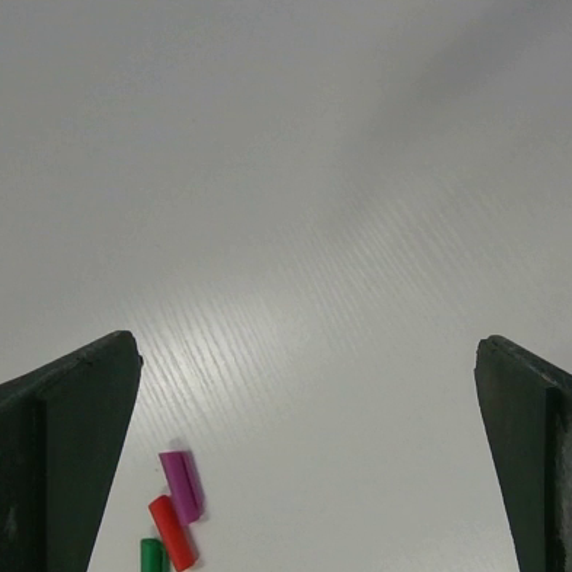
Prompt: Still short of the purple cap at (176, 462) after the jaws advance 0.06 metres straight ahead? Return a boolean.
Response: False

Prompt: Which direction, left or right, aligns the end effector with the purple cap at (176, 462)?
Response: Left

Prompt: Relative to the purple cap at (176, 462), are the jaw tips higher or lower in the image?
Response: Higher

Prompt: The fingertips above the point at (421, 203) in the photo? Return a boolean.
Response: False

